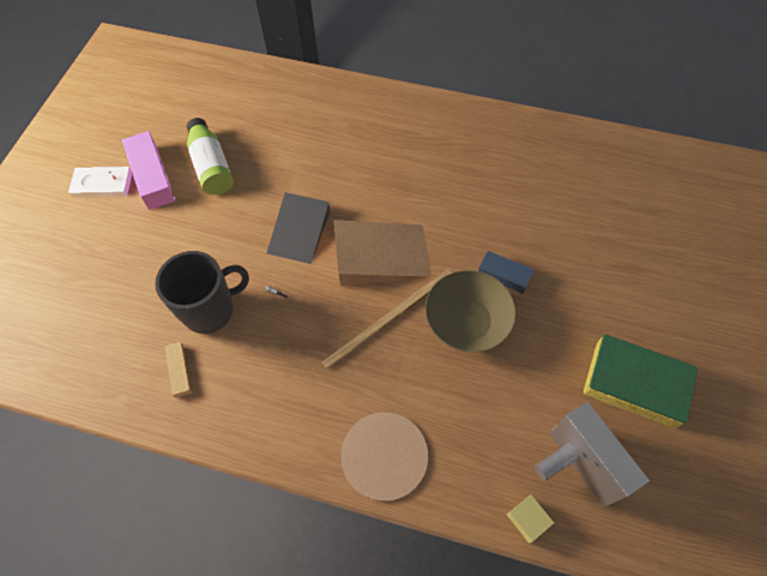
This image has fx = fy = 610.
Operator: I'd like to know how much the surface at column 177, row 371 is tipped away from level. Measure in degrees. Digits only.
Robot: 1
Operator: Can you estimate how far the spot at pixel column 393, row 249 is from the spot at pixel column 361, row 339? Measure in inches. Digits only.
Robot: 5.4
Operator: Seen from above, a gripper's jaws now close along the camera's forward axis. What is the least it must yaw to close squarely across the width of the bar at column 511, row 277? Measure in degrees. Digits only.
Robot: 27
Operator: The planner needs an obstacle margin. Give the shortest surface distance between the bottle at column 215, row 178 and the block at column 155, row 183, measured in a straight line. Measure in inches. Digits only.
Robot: 1.7
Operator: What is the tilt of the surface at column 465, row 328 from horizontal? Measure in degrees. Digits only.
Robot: 0
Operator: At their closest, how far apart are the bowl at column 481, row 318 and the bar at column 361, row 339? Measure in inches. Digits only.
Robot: 0.7
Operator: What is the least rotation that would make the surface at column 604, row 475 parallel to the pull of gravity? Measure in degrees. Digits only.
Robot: 1
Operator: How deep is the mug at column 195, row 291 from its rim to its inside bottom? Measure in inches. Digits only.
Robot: 3.3
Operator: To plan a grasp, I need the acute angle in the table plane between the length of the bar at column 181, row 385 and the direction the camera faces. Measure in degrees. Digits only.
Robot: 17
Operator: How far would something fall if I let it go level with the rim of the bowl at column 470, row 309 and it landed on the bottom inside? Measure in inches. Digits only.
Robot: 1.1
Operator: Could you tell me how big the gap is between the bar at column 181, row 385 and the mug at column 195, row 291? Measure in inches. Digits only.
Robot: 0.8
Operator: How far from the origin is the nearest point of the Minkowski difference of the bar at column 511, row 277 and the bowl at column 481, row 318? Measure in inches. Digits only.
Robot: 0.7
